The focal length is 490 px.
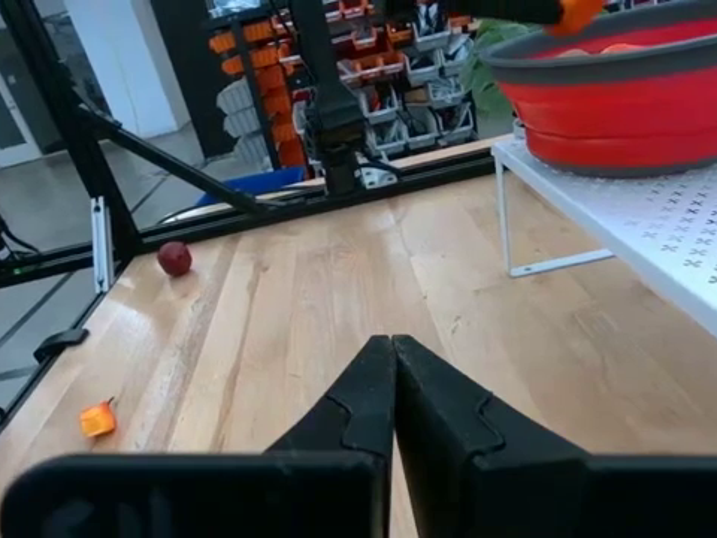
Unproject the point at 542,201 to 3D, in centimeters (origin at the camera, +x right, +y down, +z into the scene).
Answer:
(23.8, -8.8, 63.2)

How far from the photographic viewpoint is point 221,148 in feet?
14.749

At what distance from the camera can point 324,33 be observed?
654mm

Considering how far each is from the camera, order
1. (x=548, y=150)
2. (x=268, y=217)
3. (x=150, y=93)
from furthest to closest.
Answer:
(x=150, y=93), (x=268, y=217), (x=548, y=150)

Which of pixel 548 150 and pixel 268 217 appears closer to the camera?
pixel 548 150

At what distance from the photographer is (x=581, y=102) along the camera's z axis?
27.5 cm

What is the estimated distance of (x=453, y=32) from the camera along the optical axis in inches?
84.87

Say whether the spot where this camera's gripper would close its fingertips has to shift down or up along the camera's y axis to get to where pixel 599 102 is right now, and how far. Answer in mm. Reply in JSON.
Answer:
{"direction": "up", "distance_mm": 111}

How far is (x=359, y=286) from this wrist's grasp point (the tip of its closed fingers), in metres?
0.429

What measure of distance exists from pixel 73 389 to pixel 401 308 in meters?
0.341

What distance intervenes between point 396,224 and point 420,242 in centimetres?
7.5

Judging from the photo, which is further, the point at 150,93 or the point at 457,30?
the point at 150,93

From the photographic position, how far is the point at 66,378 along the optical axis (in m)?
0.496

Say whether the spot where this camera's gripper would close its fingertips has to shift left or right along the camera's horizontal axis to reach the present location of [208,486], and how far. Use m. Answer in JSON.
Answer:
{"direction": "left", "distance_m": 0.018}

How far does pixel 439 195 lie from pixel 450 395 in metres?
0.673

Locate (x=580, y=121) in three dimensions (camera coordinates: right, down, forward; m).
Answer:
(0.130, -0.087, 0.288)

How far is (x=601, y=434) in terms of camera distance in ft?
1.018

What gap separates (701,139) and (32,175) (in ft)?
20.138

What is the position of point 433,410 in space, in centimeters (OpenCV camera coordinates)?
(1.1, 2.1, 7.1)

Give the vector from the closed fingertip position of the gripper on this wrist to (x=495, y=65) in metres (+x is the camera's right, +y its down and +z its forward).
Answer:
(0.079, -0.148, 0.198)

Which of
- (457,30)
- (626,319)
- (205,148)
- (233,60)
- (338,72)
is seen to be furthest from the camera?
(205,148)

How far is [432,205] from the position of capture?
697 mm

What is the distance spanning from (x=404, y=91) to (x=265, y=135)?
2.896ft

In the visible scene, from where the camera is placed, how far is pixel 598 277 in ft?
1.509

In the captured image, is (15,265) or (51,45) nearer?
(51,45)

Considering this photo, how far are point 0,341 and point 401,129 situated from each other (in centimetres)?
237.7

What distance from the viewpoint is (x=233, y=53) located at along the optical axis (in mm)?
2614
